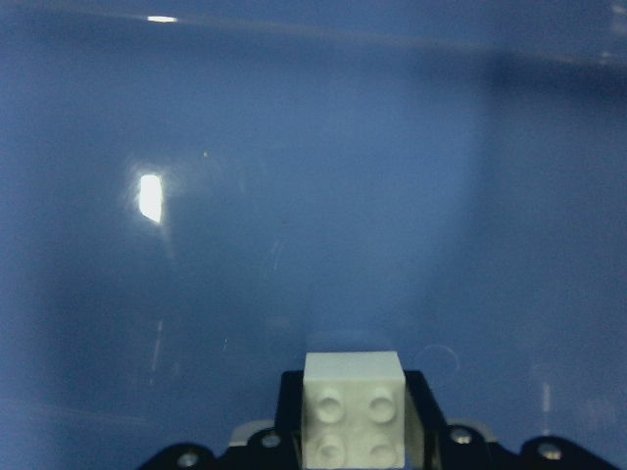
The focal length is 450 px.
Operator: How much distance lies between the surface at (281, 216) and the surface at (591, 70), point to point in inches? Round it. Format: JSON
Robot: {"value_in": 4}
Operator: What's the range from the camera to the surface at (27, 147) in inches? Round it. Format: JSON
Robot: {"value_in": 6}
Operator: Let me know the depth of the surface at (199, 241). Measure in inches. Round it. Format: JSON
Robot: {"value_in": 6}
Operator: i need the depth for the surface at (128, 441)
Measure in inches. Round it. Format: JSON
Robot: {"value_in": 6}
Operator: How much distance separates the camera from the surface at (337, 235) in inches? Round it. Format: JSON
Robot: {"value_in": 6}
